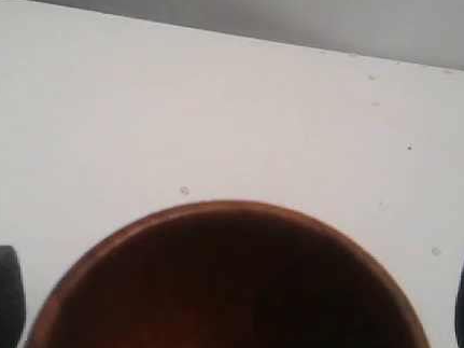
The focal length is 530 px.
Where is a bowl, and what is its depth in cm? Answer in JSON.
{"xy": [223, 322], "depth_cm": 12.9}
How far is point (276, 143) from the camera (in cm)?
25.6
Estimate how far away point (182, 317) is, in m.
0.12
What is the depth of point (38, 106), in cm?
26.5
